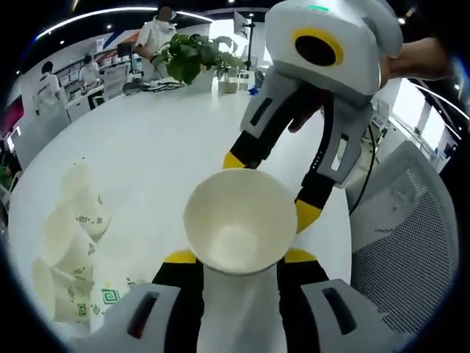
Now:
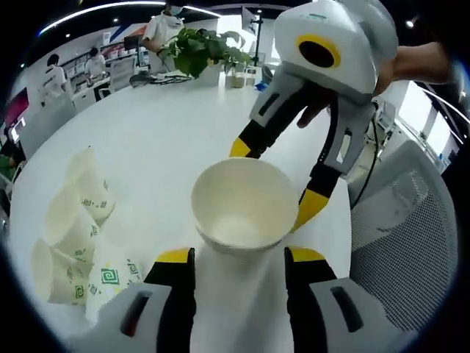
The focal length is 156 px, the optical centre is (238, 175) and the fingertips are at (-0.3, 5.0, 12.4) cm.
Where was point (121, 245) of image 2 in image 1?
[119, 260]
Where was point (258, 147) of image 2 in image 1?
[253, 160]
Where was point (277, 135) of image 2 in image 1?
[272, 145]
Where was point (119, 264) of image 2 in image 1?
[119, 283]
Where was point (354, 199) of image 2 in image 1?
[353, 203]
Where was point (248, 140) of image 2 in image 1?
[240, 154]
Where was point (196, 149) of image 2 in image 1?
[191, 158]
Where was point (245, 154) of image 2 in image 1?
[240, 166]
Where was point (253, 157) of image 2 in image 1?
[249, 167]
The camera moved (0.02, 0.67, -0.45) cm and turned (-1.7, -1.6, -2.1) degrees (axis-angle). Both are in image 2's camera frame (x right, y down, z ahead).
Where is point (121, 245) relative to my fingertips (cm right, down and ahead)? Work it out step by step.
Match in image 1: (119, 260)
Lens distortion: too large to triangulate
Estimated depth: about 13.9 cm
Right of the camera: about -14.8 cm
Down from the camera: about 8.9 cm
Offset = (right, down, depth) - fingertips = (-14.8, 8.9, 13.9) - (-0.3, 5.0, 12.4) = (-14.5, 3.9, 1.5) cm
Between the fingers? no
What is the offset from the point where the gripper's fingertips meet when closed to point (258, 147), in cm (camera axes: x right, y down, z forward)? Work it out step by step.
Match in image 1: (253, 160)
Lens distortion: small
With the camera's turn undone = (253, 160) rotated by (1.7, 1.6, 2.1) degrees = (258, 156)
Shift in y = 156 - 147 = 9 px, too small to triangulate
Estimated depth: about 14.2 cm
Right of the camera = (x - centre x) * depth / focal length = (258 - 238) * 14.2 / 156 = 1.8 cm
Down from the camera = (y - centre y) * depth / focal length = (147 - 175) * 14.2 / 156 = -2.5 cm
Offset = (right, down, depth) - fingertips = (1.8, -2.5, 14.2) - (-0.3, 5.0, 12.4) = (2.1, -7.5, 1.8) cm
Between the fingers? no
